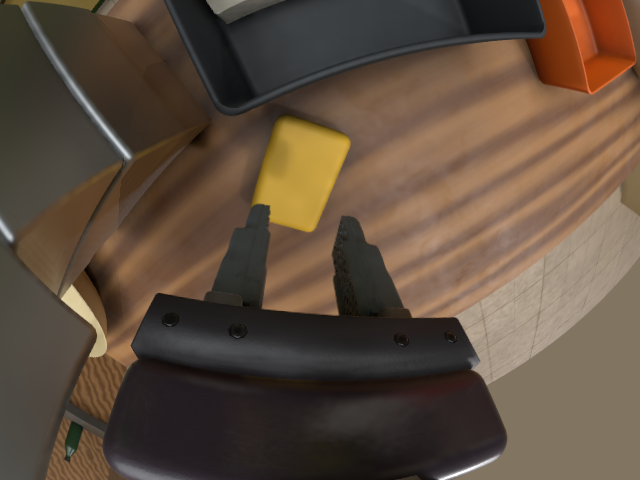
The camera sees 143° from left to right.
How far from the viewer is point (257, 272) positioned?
3.66 inches

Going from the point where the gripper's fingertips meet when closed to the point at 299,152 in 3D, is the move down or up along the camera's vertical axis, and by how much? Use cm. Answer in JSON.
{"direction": "up", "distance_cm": 5.9}

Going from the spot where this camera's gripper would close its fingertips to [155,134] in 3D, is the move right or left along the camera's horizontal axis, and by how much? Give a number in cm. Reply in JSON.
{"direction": "left", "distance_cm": 6.8}

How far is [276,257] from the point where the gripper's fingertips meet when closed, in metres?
0.112

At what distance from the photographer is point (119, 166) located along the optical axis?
0.076 m

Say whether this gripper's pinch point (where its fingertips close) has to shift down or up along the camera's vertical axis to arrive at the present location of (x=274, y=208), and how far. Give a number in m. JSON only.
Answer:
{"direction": "up", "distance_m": 0.020}

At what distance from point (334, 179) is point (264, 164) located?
55mm

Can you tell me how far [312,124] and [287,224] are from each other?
3.32 inches

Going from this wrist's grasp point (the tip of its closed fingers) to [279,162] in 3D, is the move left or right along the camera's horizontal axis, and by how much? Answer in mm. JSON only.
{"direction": "left", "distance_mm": 20}

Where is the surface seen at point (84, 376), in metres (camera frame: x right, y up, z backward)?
(-0.936, -0.542, -0.609)

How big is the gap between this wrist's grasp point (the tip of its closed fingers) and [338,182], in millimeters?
84

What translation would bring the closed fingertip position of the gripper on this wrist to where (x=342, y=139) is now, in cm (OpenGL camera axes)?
(2.7, 6.8, -2.6)

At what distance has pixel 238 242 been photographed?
105 millimetres

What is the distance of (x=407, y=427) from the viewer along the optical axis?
4.2 centimetres

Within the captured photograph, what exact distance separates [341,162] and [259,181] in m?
0.065

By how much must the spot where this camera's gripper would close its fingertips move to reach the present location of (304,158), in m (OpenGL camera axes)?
(-0.001, 0.055, -0.031)

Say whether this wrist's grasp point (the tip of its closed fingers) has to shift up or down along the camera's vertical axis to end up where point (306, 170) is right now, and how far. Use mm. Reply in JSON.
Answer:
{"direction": "up", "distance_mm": 47}

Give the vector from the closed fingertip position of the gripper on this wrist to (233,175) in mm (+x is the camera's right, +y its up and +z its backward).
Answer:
(-64, 50, -54)

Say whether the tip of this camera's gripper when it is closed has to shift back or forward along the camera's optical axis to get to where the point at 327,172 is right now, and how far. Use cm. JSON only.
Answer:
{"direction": "forward", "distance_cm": 3.8}

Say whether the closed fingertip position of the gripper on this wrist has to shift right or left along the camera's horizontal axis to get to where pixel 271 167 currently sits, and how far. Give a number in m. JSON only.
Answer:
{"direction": "left", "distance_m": 0.026}
